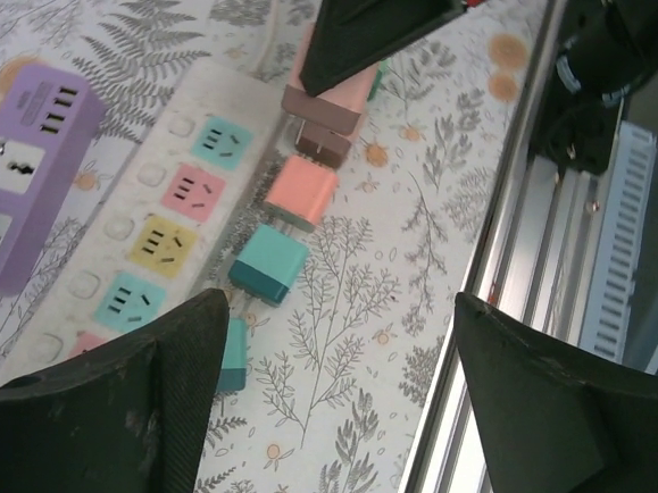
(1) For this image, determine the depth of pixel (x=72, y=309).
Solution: Estimated at 275 mm.
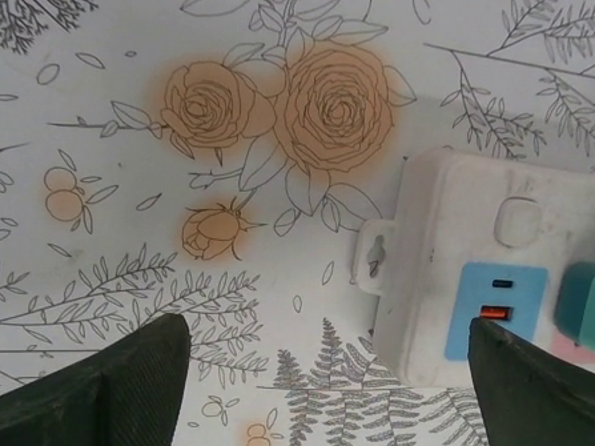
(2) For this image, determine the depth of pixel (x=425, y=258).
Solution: Estimated at 160 mm.
